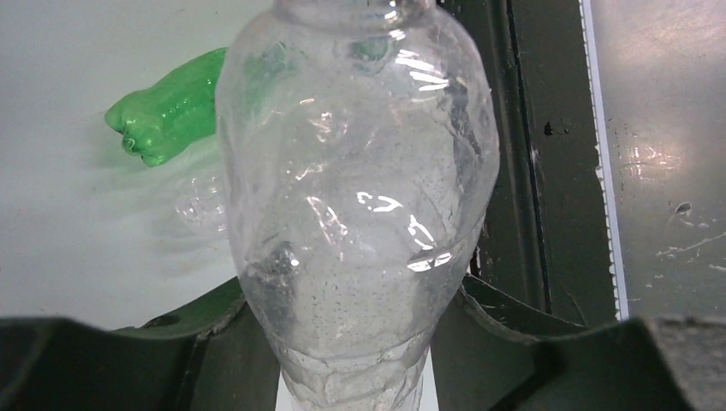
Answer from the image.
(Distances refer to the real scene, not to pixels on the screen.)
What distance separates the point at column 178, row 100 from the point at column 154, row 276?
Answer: Approximately 6.8 in.
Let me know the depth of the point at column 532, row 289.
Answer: Roughly 13.2 in.
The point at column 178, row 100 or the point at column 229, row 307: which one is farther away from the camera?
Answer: I'd go with the point at column 178, row 100.
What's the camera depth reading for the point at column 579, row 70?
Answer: Around 12.7 in.
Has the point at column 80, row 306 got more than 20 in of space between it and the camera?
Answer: no
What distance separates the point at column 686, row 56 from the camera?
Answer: 12.6 in, roughly.
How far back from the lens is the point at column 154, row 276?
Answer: I'd say 13.9 in.
